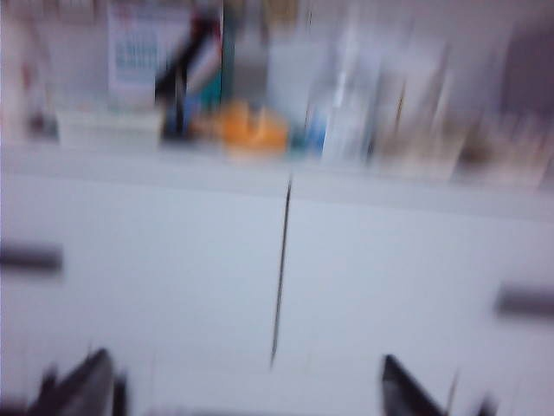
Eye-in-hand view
**In this picture, how far from the camera is point column 299, row 86 (centimeters)?**
76.1

**What's the depth of point column 306, row 393 in this frame (centimeters)?**
43.8

**What distance is point column 22, row 46 from the camera at (centimeters)?**
47.5

**Please report the distance between the lens and point column 43, row 256. In centimeters, please.**
40.7

**what depth is point column 303, row 399 at
In centimeters, please.**
43.9

**Report the point-to-point distance between point column 303, row 399 and point column 299, row 86. In centimeters, please.**
55.0

**Please report the distance between the lens and point column 327, row 127. In centimeters, please.**
47.4

**Camera-to-point column 442, row 323 range (centimeters)?**
41.8

